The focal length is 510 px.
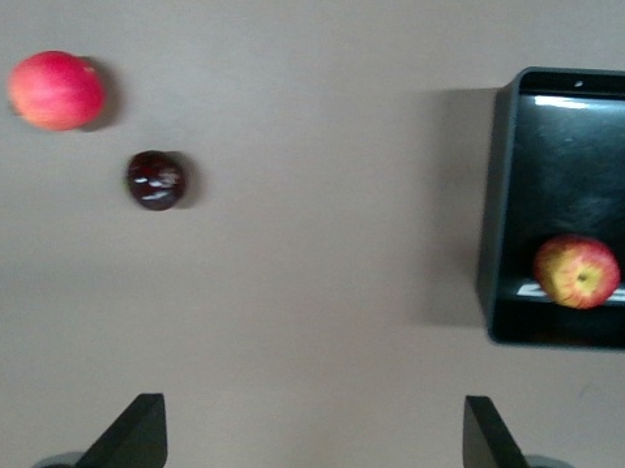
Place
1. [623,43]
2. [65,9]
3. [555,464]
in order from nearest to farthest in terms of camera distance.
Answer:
[623,43] < [65,9] < [555,464]

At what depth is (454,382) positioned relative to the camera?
22.42 inches

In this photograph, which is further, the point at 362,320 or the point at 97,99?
the point at 362,320

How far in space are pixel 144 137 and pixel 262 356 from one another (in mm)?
275

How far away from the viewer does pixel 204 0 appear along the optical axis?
50.9 cm

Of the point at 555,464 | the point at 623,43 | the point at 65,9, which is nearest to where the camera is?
the point at 623,43

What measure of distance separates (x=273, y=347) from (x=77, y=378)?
24.4 centimetres

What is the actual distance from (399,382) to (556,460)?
0.210 meters

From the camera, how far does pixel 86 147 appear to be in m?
0.558

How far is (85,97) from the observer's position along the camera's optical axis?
0.500 metres

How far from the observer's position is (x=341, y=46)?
1.648 ft

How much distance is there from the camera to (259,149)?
0.535 m

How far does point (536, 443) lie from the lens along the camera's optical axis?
575mm

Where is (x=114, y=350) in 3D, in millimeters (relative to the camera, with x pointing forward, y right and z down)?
(609, -232, 136)

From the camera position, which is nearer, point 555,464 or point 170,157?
point 170,157

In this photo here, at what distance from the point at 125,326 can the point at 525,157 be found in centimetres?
48.2

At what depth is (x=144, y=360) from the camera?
607mm

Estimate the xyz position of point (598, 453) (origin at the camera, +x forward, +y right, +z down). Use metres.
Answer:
(0.568, 0.335, 0.257)

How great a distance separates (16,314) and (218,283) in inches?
9.78

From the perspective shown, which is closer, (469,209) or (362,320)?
(469,209)

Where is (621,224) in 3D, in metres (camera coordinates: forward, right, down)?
(0.509, 0.326, -0.010)

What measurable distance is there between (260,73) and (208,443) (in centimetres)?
43.8

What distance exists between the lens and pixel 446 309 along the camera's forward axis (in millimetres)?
551
